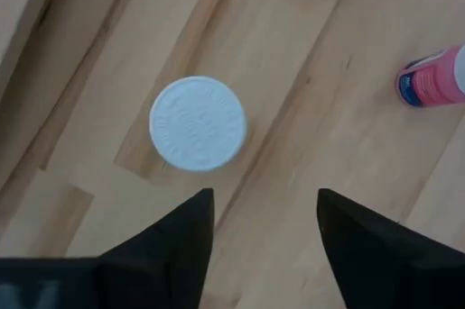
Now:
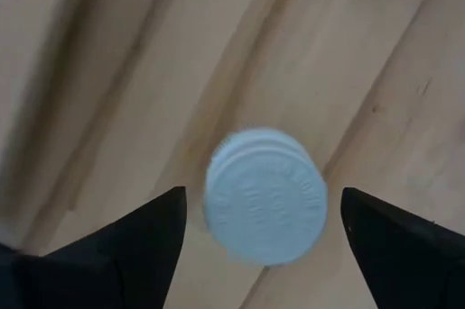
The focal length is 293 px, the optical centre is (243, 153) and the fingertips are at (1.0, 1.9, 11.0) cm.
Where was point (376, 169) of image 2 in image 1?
[312, 131]
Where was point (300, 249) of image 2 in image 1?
[225, 156]
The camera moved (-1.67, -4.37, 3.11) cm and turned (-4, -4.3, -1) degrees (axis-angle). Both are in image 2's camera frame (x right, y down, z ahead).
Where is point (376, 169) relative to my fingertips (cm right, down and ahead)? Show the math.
In image 1: (312, 131)
Lens distortion: small
Corrected for the turn = (312, 131) rotated by (4, 4.3, 1) degrees = (337, 111)
Disparity in y = 111 - 169 = -58 px
Pixels from centre = 111 - 153 = -42 px
Depth = (focal length * move down - pixels from centre * move ahead) / disparity = (293 * (-4.37) - (-42) * 3.11) / (-58) = (-1280.41 - (-130.62)) / (-58) = -1149.79 / (-58) = 19.8 cm
Right of the camera = (x - centre x) * depth / focal length = (376 - 243) * 19.8 / 293 = 9.0 cm
Down from the camera = (y - centre y) * depth / focal length = (169 - 153) * 19.8 / 293 = 1.1 cm
From the fingertips = (right, down, depth) - fingertips = (9.0, 1.1, 19.8) - (1.0, 1.9, 11.0) = (8.0, -0.8, 8.8) cm
Would the fingertips close on that exact spot? no
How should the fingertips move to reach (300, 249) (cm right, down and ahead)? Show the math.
In image 1: (225, 156)
Lens distortion: small
Corrected for the turn = (225, 156) rotated by (4, 4.3, 1) degrees = (247, 135)
Disparity in y = 135 - 249 = -114 px
Pixels from centre = 135 - 153 = -18 px
Depth = (focal length * move down - pixels from centre * move ahead) / disparity = (293 * (-4.37) - (-18) * 3.11) / (-114) = (-1280.41 - (-55.98)) / (-114) = -1224.43 / (-114) = 10.7 cm
Right of the camera = (x - centre x) * depth / focal length = (300 - 243) * 10.7 / 293 = 2.1 cm
Down from the camera = (y - centre y) * depth / focal length = (249 - 153) * 10.7 / 293 = 3.5 cm
From the fingertips = (right, down, depth) - fingertips = (2.1, 3.5, 10.7) - (1.0, 1.9, 11.0) = (1.1, 1.6, -0.3) cm
Would the fingertips close on that exact spot? maybe
